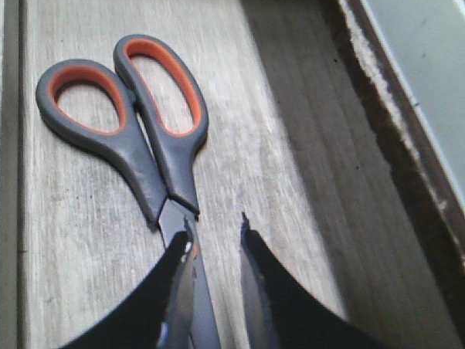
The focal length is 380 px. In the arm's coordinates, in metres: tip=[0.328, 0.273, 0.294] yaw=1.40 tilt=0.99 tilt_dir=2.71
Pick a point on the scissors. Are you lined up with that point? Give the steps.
Scissors: at (161, 183)
Spot straight below the gripper: (222, 258)
Gap right in the picture ≈ -0.012 m
Gap up in the picture ≈ 0.048 m
Picture right, in the arm's axes = (cos(yaw), sin(yaw)) = (cos(1.40), sin(1.40)) = (0.170, 0.985)
Picture up, in the arm's axes = (-sin(yaw), cos(yaw)) = (-0.985, 0.170)
Move = gap right × picture right + gap up × picture up = -0.012 × (0.170, 0.985) + 0.048 × (-0.985, 0.170) = (-0.049, -0.004) m
New position = tip + move = (0.328, 0.273) + (-0.049, -0.004) = (0.279, 0.269) m
Distance to move = √((-0.049)² + (-0.004)²) = 0.049 m
Lined up (within 0.02 m)? 0.049 ≥ 0.02, so no
